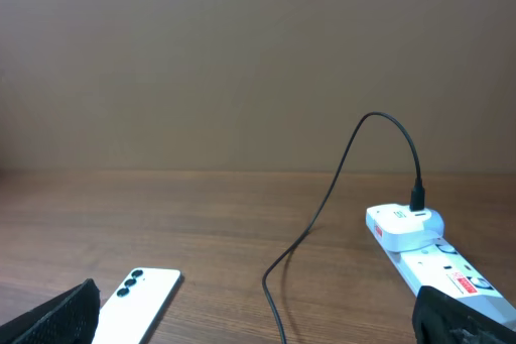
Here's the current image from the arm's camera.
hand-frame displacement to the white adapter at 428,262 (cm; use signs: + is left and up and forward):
-17, -14, +20
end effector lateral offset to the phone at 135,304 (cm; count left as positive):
+13
